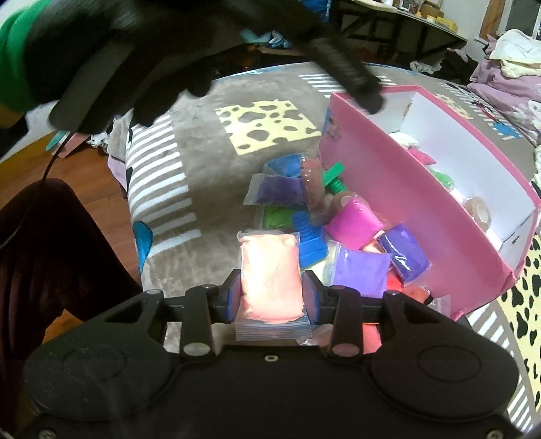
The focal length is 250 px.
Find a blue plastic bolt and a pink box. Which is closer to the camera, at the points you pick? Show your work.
Blue plastic bolt: at (312, 247), depth: about 22.7 cm
Pink box: at (474, 267), depth: about 16.7 cm
Depths: 16.7 < 22.7
Answer: pink box
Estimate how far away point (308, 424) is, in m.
0.035
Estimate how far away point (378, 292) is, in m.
0.200
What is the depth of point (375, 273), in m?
0.203
